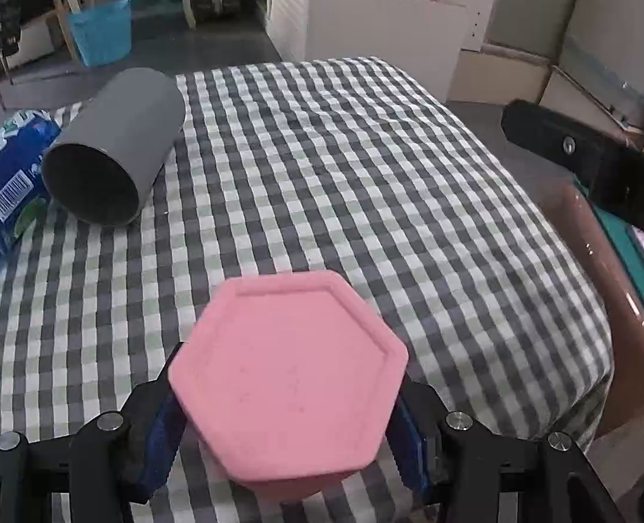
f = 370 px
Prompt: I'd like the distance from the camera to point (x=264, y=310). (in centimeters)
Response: about 8.3 centimeters

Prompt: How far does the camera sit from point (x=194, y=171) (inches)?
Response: about 9.5 inches

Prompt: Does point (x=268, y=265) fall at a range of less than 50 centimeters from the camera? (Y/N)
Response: Y

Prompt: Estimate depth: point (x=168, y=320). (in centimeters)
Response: about 17.5 centimeters

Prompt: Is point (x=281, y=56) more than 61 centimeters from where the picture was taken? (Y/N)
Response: Y

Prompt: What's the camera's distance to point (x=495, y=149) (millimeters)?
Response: about 1243 millimeters

